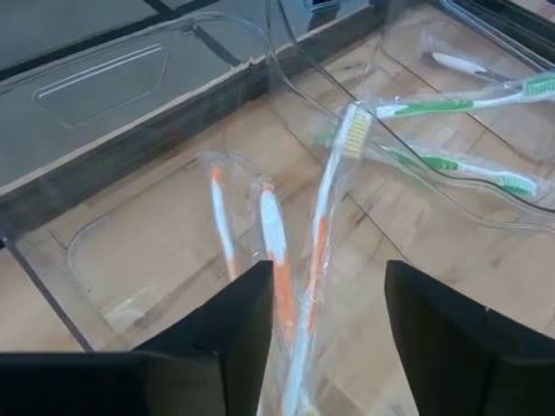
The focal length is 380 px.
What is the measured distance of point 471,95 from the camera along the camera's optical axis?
290 mm

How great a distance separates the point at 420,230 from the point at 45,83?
252 millimetres

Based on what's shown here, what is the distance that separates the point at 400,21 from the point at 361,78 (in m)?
0.143

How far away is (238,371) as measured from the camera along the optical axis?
0.208 ft

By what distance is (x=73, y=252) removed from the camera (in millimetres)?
243

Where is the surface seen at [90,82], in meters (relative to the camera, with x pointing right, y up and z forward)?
(-0.107, 0.072, 0.223)

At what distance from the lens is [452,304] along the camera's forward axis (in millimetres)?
74

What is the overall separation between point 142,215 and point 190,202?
33 millimetres

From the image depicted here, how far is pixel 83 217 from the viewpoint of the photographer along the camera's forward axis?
25.8 cm

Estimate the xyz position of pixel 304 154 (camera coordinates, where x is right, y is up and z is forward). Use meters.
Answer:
(0.023, 0.045, 0.312)

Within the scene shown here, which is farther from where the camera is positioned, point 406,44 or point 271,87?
point 406,44

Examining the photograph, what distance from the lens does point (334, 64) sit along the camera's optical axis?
1.277ft

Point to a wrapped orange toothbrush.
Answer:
(334,186)

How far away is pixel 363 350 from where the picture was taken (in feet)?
0.738

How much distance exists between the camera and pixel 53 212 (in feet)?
0.844

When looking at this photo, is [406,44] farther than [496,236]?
Yes

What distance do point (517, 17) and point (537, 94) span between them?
0.991ft

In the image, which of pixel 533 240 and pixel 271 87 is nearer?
pixel 533 240
